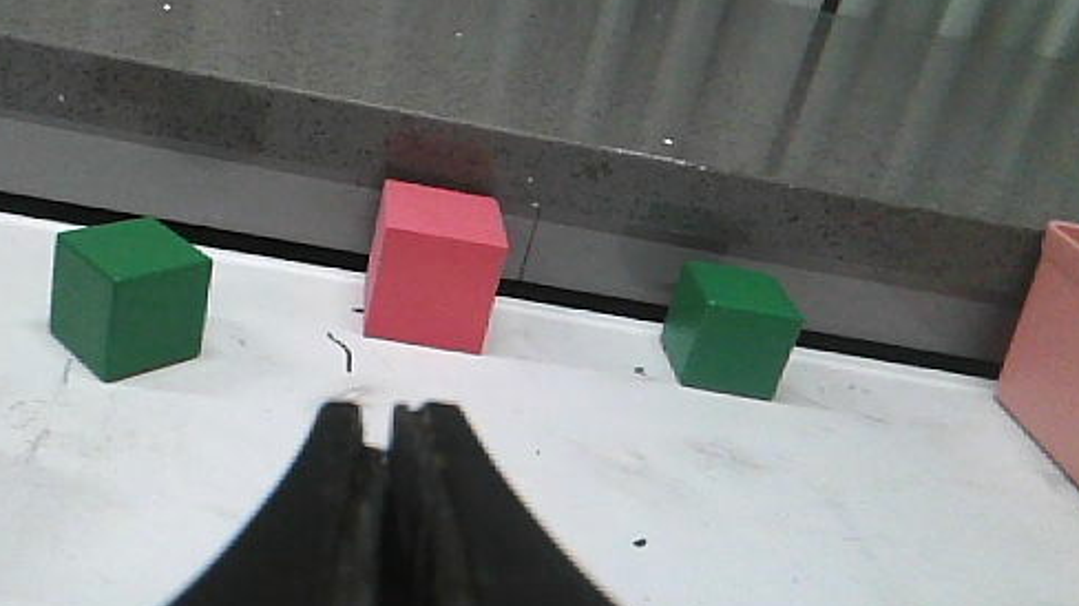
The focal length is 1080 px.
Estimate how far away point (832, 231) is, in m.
0.582
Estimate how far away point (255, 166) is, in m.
0.570
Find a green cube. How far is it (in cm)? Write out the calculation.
Pixel: (127, 281)
Opposite edges: (51, 300), (206, 300)
Size in pixels = 206 − 51 = 155 px
Actual size ≈ 6.5 cm
Distance = focal length × actual size / size in pixels = 1080 × 6.5 / 155 = 45.3 cm
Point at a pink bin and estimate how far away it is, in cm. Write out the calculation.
Pixel: (1055, 366)
Opposite edges: (1052, 224), (1052, 454)
Size in pixels = 454 − 224 = 230 px
Actual size ≈ 11.7 cm
Distance = focal length × actual size / size in pixels = 1080 × 11.7 / 230 = 54.9 cm
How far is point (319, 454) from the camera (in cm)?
10.8
